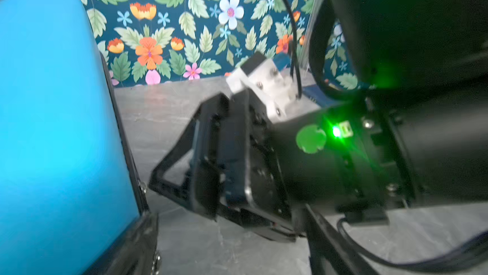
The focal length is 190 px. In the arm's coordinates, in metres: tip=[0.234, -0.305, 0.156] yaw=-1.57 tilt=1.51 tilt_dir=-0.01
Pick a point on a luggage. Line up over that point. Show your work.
Luggage: at (45, 117)
Where the gripper would land: (231, 222)
Gap right in the picture ~ -0.082 m
Gap up in the picture ~ 0.014 m
Picture right, in the arm's axes = (cos(yaw), sin(yaw)) = (cos(-1.57), sin(-1.57)) = (0.001, -1.000)
Picture up, in the arm's axes = (-sin(yaw), cos(yaw)) = (1.000, 0.001)
Move = gap right * picture right + gap up * picture up = -0.082 * (0.001, -1.000) + 0.014 * (1.000, 0.001) = (0.014, 0.082) m
New position = tip + move = (0.234, -0.305) + (0.014, 0.082) = (0.248, -0.223) m
Distance to move = sqrt(0.014**2 + 0.082**2) = 0.083 m
Lined up to begin with (within 0.02 m)? 0.083 >= 0.02, so no
